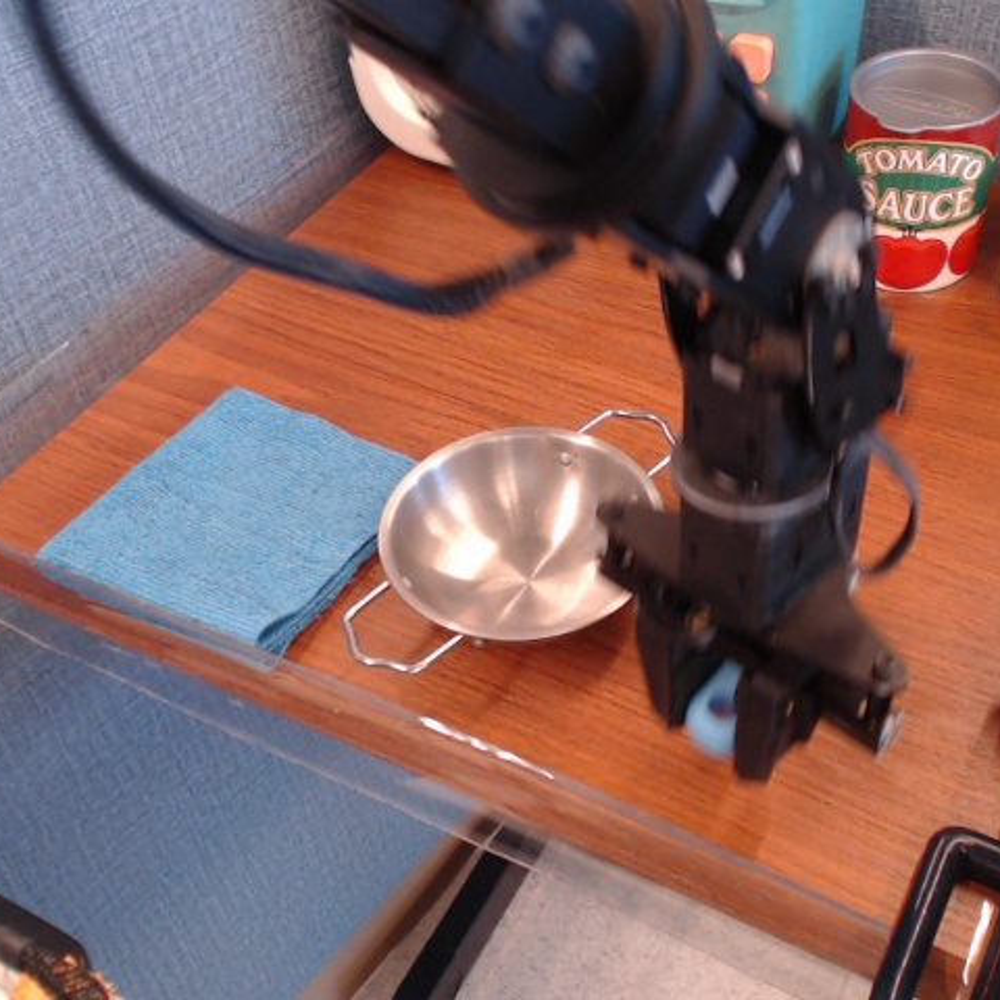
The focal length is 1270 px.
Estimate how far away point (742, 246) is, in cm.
23.4
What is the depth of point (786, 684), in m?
0.338
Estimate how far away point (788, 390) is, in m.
0.280
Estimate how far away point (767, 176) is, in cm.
23.4
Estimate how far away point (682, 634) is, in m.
0.360
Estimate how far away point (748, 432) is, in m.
0.293
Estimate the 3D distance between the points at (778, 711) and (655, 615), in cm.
4.5
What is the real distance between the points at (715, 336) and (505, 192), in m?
0.103
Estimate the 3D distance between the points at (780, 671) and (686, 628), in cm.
3.5
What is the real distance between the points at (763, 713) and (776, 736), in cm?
0.8
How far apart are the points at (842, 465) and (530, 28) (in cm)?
17.6
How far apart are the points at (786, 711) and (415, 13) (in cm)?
22.5
